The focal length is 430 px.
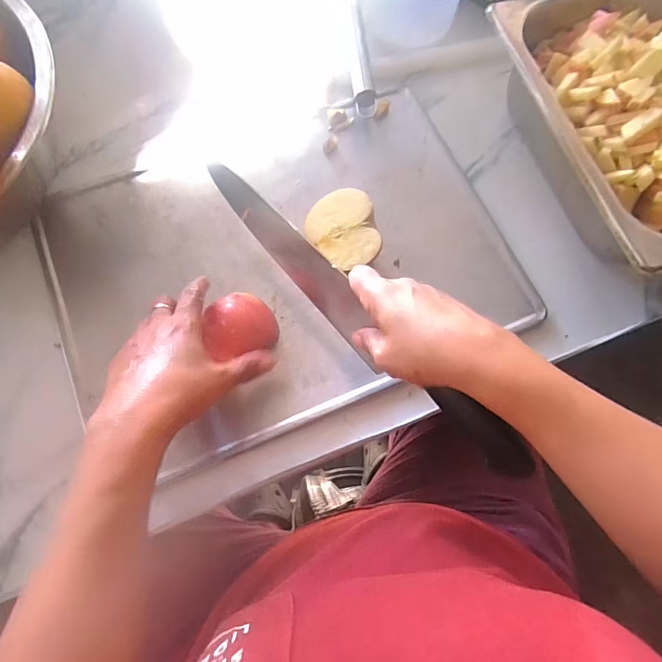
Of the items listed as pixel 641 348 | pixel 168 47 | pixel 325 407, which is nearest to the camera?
pixel 325 407

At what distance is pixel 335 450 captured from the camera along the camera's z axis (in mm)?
397

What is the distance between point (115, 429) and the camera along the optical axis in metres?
0.27

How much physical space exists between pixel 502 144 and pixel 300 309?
0.31 meters

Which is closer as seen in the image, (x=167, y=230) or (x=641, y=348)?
(x=167, y=230)

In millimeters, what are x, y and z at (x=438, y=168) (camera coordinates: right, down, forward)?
(122, -185, 489)

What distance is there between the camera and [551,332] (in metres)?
0.44

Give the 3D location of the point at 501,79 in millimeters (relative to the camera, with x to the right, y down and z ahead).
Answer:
(206, -304, 519)

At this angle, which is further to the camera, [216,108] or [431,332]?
[216,108]

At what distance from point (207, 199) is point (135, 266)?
4.09 inches

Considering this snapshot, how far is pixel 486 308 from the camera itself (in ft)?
1.44

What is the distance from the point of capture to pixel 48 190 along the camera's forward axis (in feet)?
1.48

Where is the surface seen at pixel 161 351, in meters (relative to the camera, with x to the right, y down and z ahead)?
(-0.124, 0.015, 0.315)

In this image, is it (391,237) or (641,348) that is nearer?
(391,237)

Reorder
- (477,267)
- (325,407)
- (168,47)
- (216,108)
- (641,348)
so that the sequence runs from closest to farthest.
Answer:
(325,407), (477,267), (216,108), (168,47), (641,348)

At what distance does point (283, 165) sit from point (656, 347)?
1406 millimetres

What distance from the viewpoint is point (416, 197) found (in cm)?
48.0

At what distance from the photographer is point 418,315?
28.3cm

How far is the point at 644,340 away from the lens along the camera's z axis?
1.37 m

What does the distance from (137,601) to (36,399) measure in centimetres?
23.3

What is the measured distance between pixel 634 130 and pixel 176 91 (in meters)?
0.48

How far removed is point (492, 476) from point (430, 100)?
439 millimetres

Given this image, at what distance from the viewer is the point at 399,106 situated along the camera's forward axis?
51.2 cm
